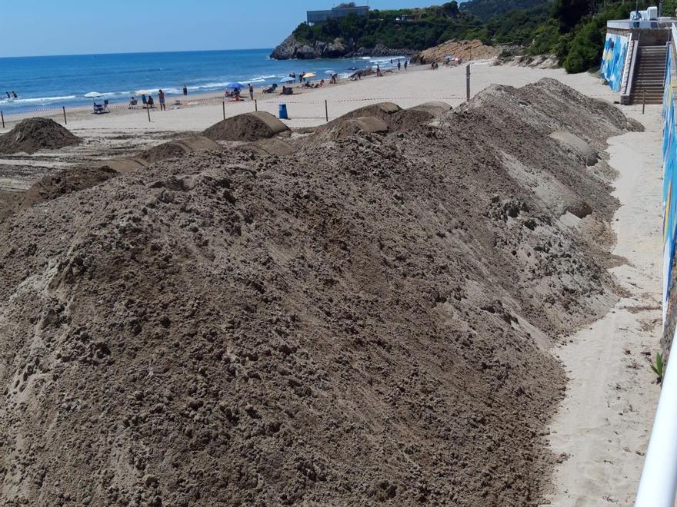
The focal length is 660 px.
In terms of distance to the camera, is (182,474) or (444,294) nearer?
(182,474)

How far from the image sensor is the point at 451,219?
35.5 ft

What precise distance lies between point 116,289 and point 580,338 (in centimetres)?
668

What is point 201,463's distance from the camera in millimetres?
5539

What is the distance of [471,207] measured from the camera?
11594mm

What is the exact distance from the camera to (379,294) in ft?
26.9

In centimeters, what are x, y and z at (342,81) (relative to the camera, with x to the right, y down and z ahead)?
(41, -1677, 6488)

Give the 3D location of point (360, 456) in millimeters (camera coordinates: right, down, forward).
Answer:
(199, 1850, 6047)

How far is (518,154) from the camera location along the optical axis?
15648 mm

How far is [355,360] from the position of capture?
702 centimetres

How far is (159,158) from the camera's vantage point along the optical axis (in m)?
18.5

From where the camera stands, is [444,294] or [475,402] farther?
[444,294]

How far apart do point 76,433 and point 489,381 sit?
457 centimetres

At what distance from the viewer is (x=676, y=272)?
29.2ft

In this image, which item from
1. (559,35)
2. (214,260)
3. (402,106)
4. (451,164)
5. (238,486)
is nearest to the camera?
(238,486)

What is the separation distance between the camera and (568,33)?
6053 centimetres

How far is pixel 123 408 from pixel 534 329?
606 cm

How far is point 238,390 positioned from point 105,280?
1.85 m

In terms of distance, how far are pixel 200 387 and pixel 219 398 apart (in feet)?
0.66

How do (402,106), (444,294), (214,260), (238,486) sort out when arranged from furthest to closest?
(402,106)
(444,294)
(214,260)
(238,486)

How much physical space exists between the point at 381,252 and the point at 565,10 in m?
66.3

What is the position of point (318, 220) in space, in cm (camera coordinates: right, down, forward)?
(-26, -44, 886)

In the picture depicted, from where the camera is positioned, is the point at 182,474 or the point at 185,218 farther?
the point at 185,218
